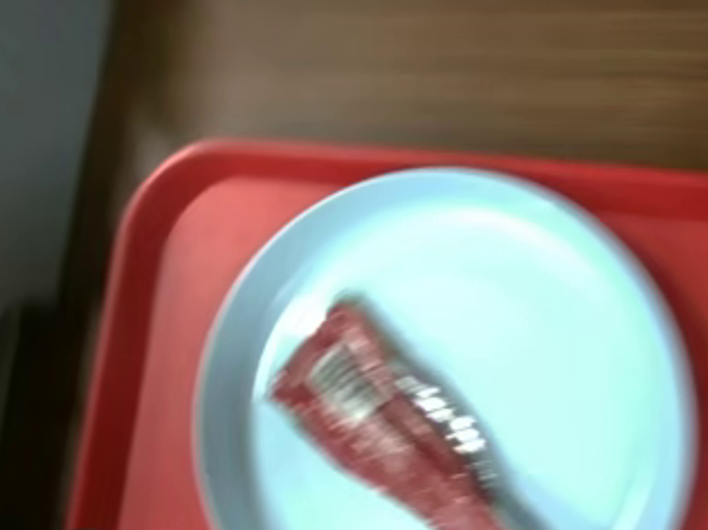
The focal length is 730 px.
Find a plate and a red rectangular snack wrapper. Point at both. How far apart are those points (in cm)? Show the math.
Plate: pixel (509, 293), depth ~ 26.8 cm
Red rectangular snack wrapper: pixel (333, 385), depth ~ 28.0 cm
Difference across the image ~ 7.5 cm
Depth difference = 28.0 - 26.8 = 1.2 cm
Straight-line distance = sqrt(difference across the image**2 + depth difference**2) = sqrt(7.5**2 + 1.2**2) = 7.6 cm
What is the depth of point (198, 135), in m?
0.327
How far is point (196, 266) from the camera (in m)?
0.316
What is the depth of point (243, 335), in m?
0.288
